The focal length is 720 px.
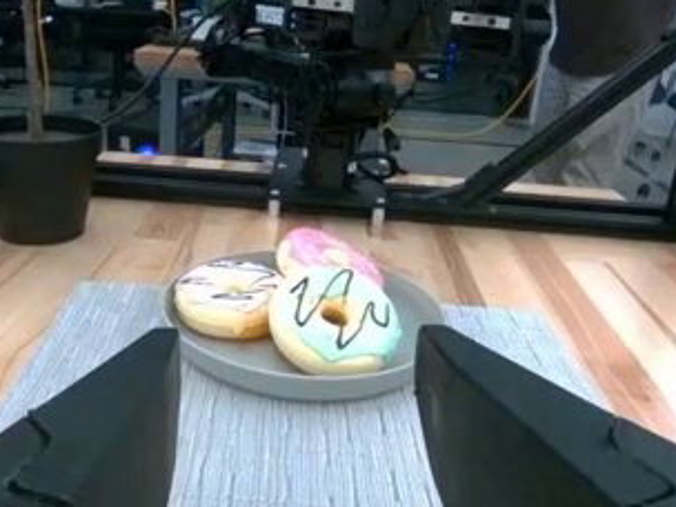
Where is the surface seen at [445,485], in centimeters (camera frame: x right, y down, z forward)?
(1.4, 3.0, 9.7)

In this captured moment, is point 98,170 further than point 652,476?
Yes

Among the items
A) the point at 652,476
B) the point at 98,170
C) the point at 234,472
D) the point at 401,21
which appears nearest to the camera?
the point at 652,476

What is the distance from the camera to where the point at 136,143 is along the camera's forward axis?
2.708 metres

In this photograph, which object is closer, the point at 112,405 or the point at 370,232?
the point at 112,405

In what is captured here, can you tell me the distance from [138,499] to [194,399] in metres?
0.354

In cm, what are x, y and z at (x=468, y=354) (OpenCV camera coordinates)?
(1.6, 1.3, 9.6)

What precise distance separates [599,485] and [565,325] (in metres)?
0.525

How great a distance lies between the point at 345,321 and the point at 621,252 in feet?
1.254

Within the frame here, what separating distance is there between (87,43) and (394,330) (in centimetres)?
362.5

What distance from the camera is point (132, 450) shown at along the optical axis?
0.245 feet

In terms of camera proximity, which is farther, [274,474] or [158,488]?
[274,474]

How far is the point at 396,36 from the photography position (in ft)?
1.782

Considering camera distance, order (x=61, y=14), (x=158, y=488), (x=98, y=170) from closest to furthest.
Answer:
(x=158, y=488) → (x=98, y=170) → (x=61, y=14)

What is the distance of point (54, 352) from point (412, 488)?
241mm

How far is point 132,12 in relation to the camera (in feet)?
11.016

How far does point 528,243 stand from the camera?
736 mm

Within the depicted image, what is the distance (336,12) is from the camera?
22.97 inches

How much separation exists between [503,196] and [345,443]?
46.3cm

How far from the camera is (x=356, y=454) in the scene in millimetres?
392

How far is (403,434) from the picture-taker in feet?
1.361

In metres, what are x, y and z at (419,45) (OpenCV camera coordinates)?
(0.058, -0.154, 0.545)

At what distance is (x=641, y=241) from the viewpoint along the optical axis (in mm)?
772
